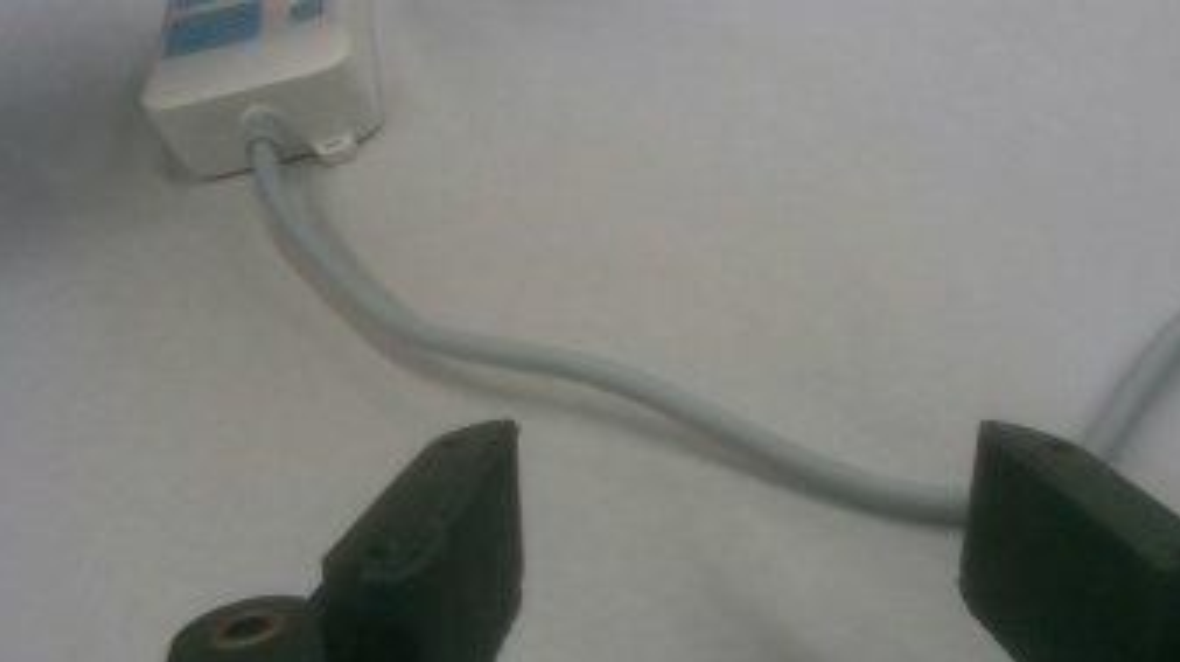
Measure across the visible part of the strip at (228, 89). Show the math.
Actual size ≈ 7.5 cm
Endpoints: (145, 89), (379, 89)
Size in the image = 379 - 145 = 234 px
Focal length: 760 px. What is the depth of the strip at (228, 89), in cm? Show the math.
Distance from the camera = focal length · actual size / size in the image = 760 · 7.5 / 234 = 24.4 cm
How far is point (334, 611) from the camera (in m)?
0.067
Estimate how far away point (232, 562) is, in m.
0.174
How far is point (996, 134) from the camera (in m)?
0.238
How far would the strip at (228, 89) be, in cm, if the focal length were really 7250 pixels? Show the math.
Distance from the camera = focal length · actual size / size in the image = 7250 · 7.5 / 234 = 232.4 cm
